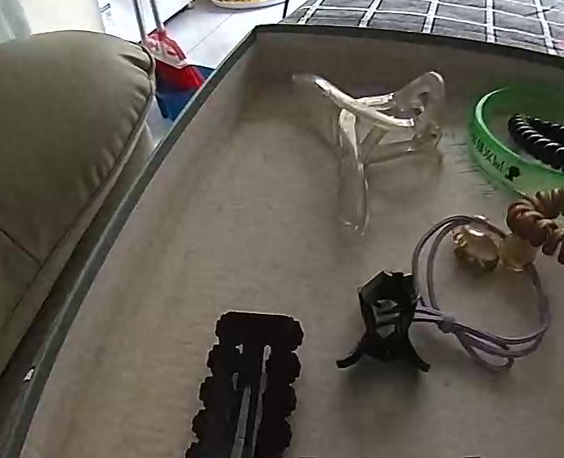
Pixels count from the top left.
What is the distance between the surface at (x=387, y=262) and the surface at (x=409, y=311), measured point to point? 0.034 m
What is the distance between the surface at (x=472, y=44) and the surface at (x=151, y=356), measured point to point? 0.206 m
What is the distance between the surface at (x=112, y=405) and the surface at (x=168, y=73), measured point to point? 1.213 m
Checking: how far is the surface at (x=168, y=73) from my camera right now? 1.242 m
Is it the case that the surface at (x=387, y=262) is closer to the camera than the surface at (x=409, y=311)? no
